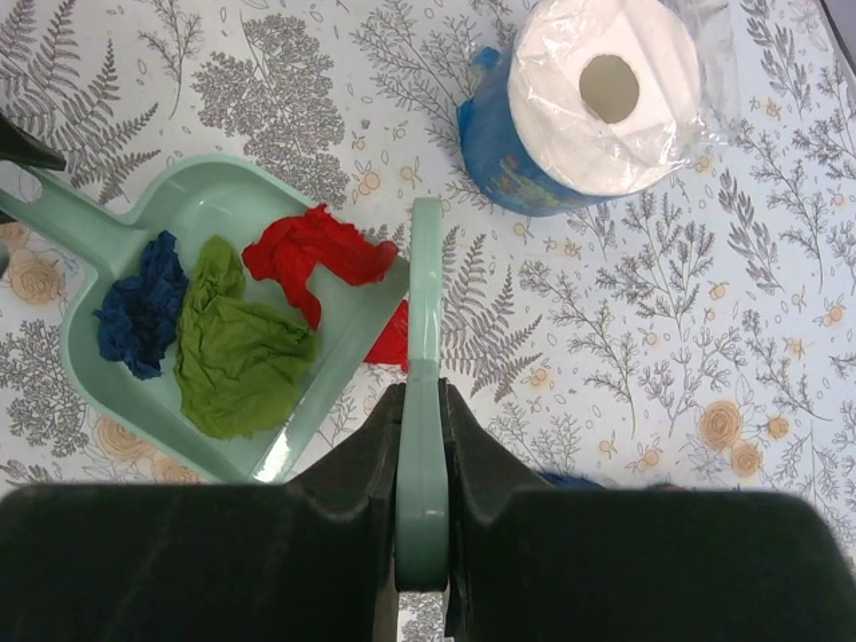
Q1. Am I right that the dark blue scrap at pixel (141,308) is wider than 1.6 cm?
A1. Yes

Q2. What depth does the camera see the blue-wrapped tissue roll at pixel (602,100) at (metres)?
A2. Approximately 0.270 m.

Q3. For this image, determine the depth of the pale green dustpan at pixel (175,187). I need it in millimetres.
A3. Depth: 251 mm.

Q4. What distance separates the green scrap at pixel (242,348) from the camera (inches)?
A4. The green scrap at pixel (242,348) sits about 9.9 in away.

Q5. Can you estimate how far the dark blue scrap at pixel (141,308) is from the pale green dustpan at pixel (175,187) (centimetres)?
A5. Around 6.1 cm, point to point.

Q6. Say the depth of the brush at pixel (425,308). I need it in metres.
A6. Around 0.154 m.

